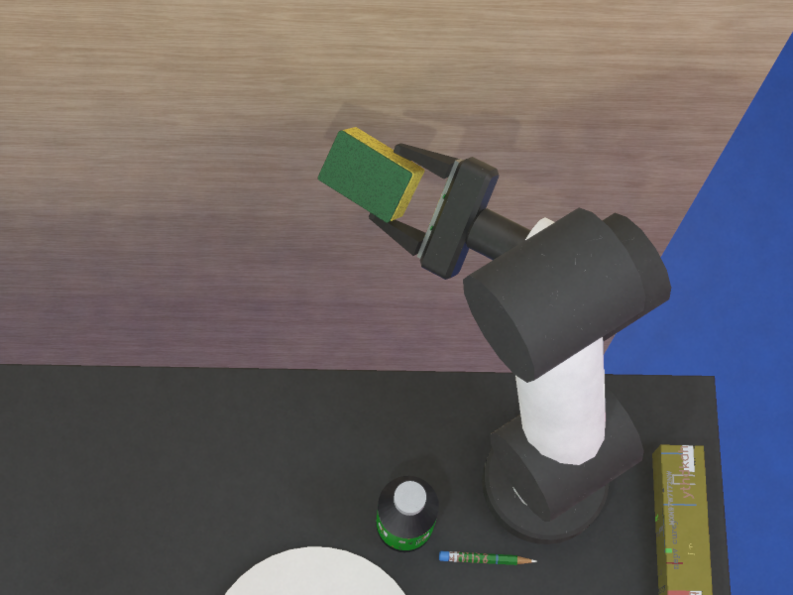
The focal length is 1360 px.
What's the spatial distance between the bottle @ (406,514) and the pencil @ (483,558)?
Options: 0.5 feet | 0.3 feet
0.5 feet
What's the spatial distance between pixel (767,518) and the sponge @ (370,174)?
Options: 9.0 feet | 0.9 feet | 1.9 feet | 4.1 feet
4.1 feet
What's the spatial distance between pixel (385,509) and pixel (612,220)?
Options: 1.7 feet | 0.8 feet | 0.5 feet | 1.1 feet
1.1 feet
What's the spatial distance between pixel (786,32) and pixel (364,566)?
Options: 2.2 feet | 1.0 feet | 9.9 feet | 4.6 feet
2.2 feet
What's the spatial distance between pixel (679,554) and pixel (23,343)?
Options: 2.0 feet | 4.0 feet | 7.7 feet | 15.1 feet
4.0 feet
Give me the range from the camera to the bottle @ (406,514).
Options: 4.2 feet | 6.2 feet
4.2 feet
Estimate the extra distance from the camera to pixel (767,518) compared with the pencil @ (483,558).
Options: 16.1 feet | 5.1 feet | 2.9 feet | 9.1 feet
2.9 feet
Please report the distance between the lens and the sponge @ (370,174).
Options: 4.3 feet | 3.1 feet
4.3 feet
